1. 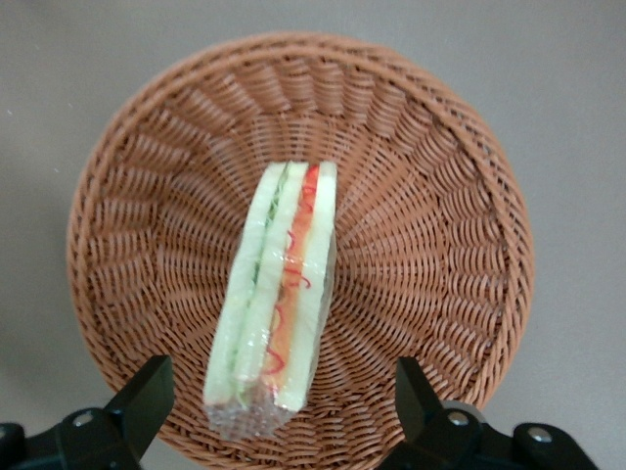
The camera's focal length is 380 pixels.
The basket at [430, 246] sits 270 mm from the camera.
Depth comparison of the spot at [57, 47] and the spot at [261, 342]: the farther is the spot at [57, 47].
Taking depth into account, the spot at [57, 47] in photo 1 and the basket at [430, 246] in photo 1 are 306 mm apart.
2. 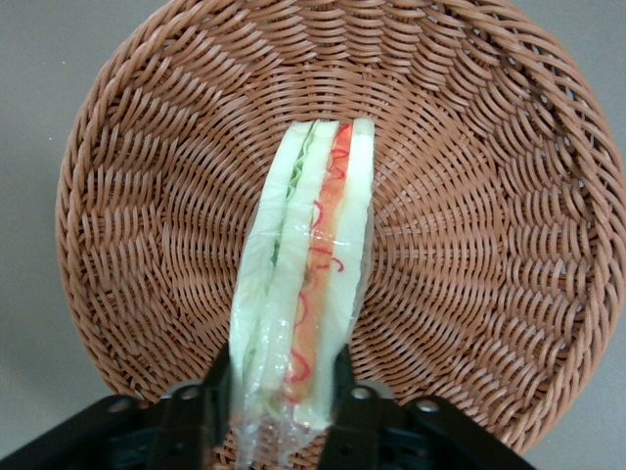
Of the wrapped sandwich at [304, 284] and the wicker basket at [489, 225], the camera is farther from the wicker basket.
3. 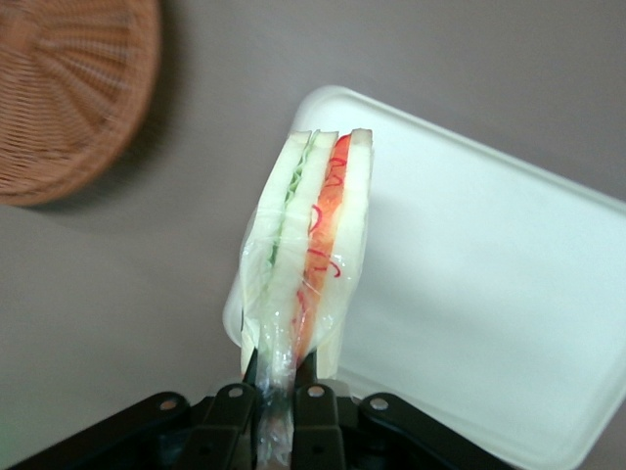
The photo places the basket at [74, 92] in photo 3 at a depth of 347 mm.
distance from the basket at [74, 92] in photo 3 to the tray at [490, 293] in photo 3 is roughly 427 mm
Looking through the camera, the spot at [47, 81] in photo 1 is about 279 mm away.
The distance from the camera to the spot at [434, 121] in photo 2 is 214 mm.
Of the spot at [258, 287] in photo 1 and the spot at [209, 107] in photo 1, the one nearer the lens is the spot at [258, 287] in photo 1.
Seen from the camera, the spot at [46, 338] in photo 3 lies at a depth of 411 mm.
